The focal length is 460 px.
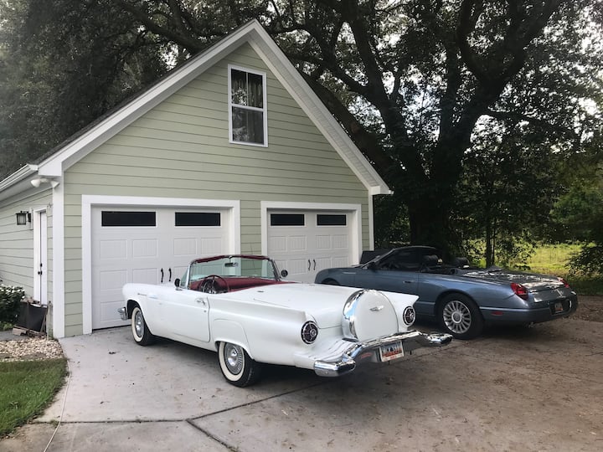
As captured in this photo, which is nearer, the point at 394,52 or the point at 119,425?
the point at 119,425

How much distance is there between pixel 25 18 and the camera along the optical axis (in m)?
12.2

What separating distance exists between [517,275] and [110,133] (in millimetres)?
7129

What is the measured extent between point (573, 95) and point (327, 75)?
9464mm

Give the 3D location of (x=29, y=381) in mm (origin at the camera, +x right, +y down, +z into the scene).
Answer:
(-3033, 1734, 5141)

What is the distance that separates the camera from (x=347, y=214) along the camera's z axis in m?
11.7

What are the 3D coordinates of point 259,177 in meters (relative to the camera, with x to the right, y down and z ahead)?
(-0.90, -1.05, 9.85)

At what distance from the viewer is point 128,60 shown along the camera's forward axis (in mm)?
16125

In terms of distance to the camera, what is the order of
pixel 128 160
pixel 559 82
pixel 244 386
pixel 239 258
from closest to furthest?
pixel 244 386 → pixel 239 258 → pixel 128 160 → pixel 559 82

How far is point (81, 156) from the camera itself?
7652 millimetres

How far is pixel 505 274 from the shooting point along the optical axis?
24.1ft

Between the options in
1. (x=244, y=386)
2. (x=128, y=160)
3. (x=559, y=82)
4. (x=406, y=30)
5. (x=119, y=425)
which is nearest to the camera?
(x=119, y=425)

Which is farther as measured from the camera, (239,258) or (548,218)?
(548,218)

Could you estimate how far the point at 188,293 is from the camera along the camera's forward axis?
569 centimetres

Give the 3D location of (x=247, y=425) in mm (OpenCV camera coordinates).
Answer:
(-471, 1743, 4020)

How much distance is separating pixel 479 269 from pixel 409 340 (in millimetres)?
4097

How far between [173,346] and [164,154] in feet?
12.1

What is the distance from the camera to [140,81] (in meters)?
18.1

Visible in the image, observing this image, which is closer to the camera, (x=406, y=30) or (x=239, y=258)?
(x=239, y=258)

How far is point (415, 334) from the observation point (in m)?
4.61

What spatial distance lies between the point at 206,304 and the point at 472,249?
12043mm

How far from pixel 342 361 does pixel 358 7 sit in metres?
12.1

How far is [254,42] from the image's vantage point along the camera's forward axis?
32.4 ft
